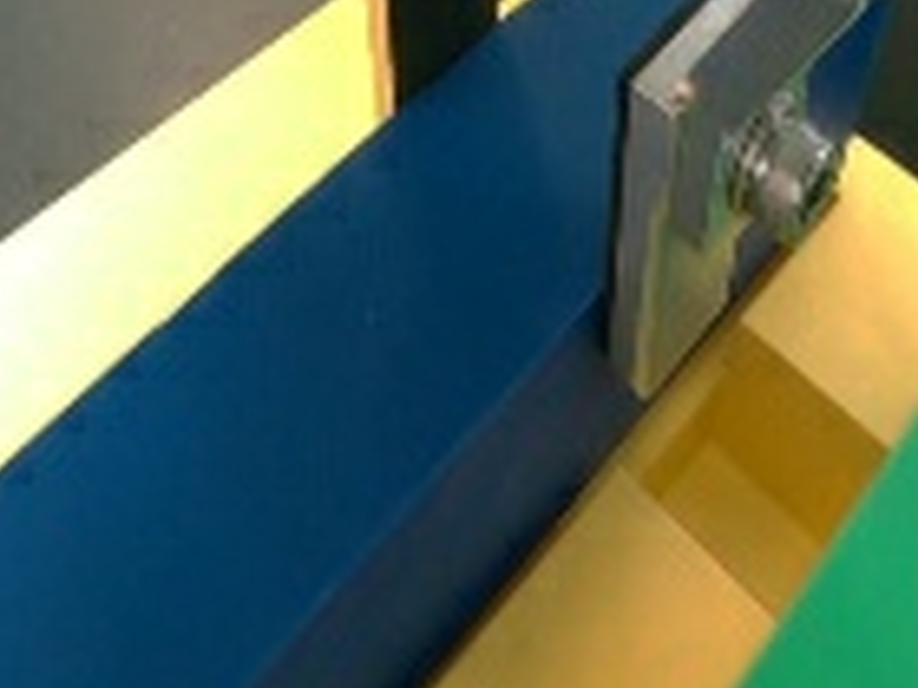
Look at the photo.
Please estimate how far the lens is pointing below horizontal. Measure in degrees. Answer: 48
